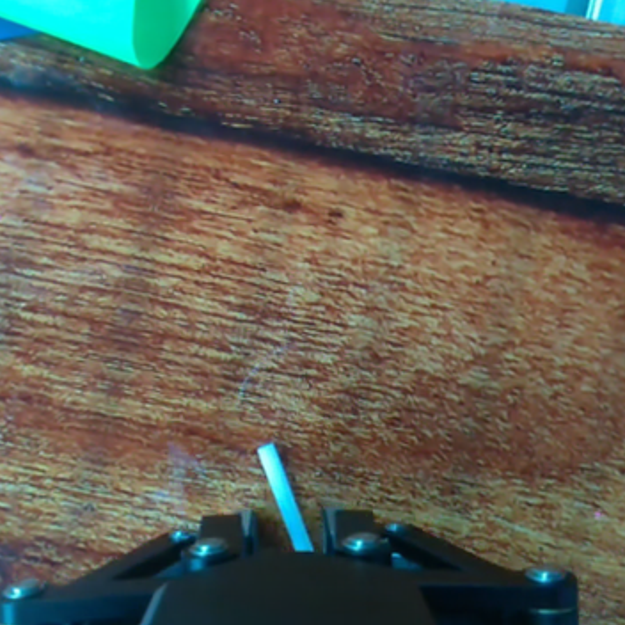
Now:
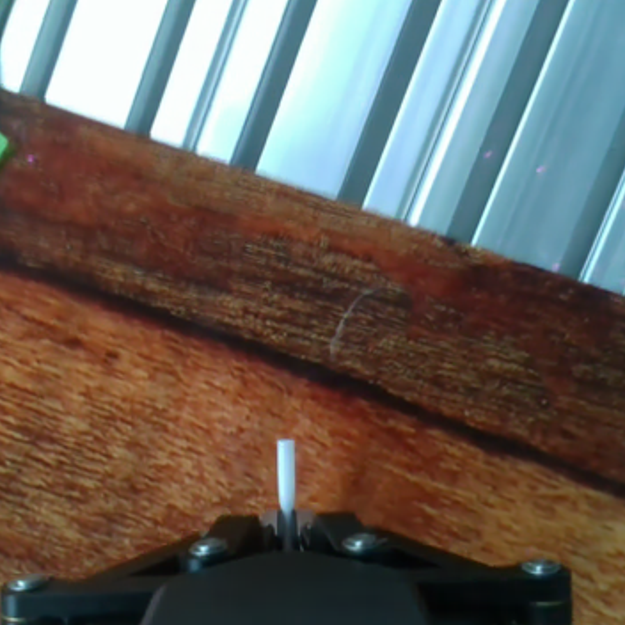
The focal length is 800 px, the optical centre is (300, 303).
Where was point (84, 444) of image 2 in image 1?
[315, 316]
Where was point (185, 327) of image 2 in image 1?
[414, 172]
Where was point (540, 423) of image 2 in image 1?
out of view
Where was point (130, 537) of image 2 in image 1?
[378, 411]
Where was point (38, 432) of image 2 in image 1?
[263, 309]
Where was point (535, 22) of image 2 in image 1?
out of view
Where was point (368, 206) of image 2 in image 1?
[599, 16]
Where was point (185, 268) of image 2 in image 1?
[407, 108]
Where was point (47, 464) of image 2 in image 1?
[276, 343]
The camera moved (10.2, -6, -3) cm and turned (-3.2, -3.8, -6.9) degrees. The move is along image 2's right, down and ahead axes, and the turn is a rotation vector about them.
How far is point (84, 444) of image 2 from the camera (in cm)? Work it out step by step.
Match in image 1: (315, 316)
Lens distortion: small
With the camera's turn undone = (315, 316) rotated by (3.2, 3.8, 6.9) degrees = (369, 276)
Shift in x = 369 - 84 = 285 px
Pixels from centre = 369 - 300 = 69 px
Depth = (focal length * move right - pixels from centre * move ahead) / shift = (800 * 10.2 - 69 * (-3)) / 285 = (8160 - (-207)) / 285 = 8367 / 285 = 29.4 cm
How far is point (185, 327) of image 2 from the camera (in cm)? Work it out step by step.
Match in image 1: (414, 172)
Lens distortion: small
With the camera's turn undone = (414, 172) rotated by (3.2, 3.8, 6.9) degrees = (488, 142)
Shift in x = 488 - 185 = 303 px
Pixels from centre = 488 - 300 = 188 px
Depth = (focal length * move right - pixels from centre * move ahead) / shift = (800 * 10.2 - 188 * (-3)) / 303 = (8160 - (-564)) / 303 = 8724 / 303 = 28.8 cm
